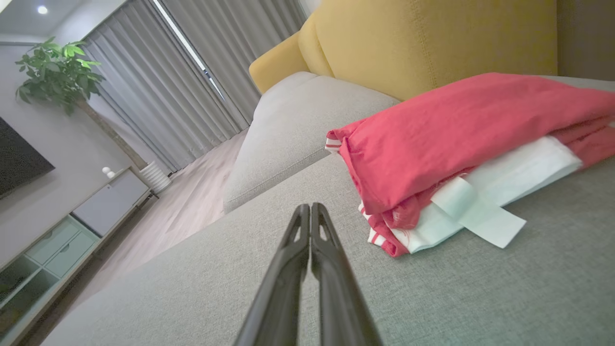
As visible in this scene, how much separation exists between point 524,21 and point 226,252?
0.675 meters

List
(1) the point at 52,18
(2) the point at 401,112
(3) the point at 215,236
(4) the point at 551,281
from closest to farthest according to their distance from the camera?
(4) the point at 551,281 < (2) the point at 401,112 < (3) the point at 215,236 < (1) the point at 52,18

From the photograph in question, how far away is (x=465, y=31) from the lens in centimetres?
43.5

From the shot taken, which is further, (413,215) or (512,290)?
(413,215)

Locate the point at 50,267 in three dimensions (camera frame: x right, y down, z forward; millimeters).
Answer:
(-1829, 539, 1591)

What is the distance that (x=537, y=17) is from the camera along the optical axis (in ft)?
1.403

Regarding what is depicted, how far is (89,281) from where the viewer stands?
71.18 inches

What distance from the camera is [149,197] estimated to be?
3099mm

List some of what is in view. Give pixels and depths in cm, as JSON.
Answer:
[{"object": "low cabinet", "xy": [72, 225], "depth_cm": 185.1}, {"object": "plant", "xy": [63, 72], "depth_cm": 236.0}]

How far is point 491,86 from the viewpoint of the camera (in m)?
0.206

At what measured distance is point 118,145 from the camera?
286.3 cm

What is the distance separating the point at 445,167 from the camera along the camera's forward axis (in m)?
0.171

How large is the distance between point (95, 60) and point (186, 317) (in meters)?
4.290

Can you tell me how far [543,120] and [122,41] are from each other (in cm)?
424.5

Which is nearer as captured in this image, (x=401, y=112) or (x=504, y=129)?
(x=504, y=129)

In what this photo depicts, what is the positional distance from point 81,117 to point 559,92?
4.058 m

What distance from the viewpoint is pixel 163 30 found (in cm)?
294.6

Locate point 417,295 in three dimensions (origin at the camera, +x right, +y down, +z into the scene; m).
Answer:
(0.074, 0.070, 0.159)
